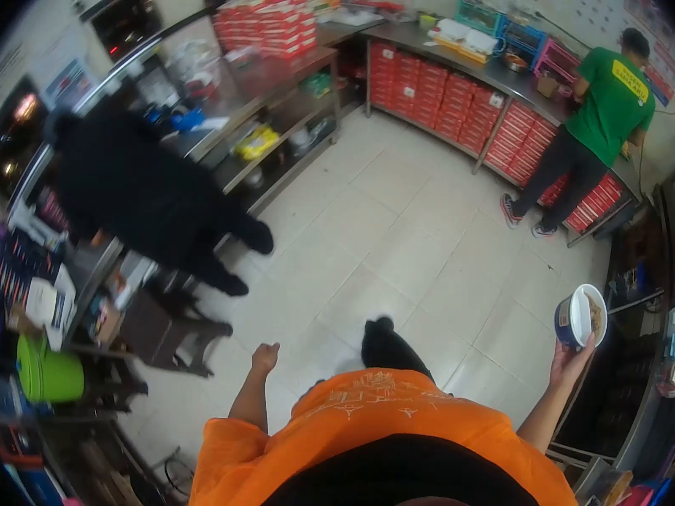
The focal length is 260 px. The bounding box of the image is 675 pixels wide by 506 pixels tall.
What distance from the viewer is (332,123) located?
1603 millimetres

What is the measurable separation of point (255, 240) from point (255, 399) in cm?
109.9

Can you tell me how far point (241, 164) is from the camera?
1.356 meters

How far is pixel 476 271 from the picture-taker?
4.564 feet

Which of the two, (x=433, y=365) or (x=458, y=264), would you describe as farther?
(x=458, y=264)

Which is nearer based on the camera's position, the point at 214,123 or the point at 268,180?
the point at 214,123

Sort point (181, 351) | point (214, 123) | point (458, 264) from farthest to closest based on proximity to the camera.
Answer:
point (458, 264)
point (181, 351)
point (214, 123)

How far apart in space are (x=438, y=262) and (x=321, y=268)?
67.2 cm

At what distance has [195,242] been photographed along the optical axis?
1253 mm

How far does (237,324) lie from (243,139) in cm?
101.3

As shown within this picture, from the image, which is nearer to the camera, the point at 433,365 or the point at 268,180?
the point at 433,365

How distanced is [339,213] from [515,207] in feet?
3.973

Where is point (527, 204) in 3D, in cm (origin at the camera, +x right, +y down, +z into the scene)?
(126.5, -32.6, 138.5)

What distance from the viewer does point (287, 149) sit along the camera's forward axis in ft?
5.066

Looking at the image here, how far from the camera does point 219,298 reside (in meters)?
1.357

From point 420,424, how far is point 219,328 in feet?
4.482

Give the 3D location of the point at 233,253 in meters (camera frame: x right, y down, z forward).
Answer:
(-0.595, 0.000, 1.412)

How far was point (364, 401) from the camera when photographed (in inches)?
9.94

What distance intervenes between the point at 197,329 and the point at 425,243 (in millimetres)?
1408

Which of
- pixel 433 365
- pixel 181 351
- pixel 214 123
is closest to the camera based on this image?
pixel 214 123

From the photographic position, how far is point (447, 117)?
55.25 inches

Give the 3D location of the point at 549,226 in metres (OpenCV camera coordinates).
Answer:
(1.441, -0.186, 1.337)

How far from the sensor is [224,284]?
137.0 centimetres
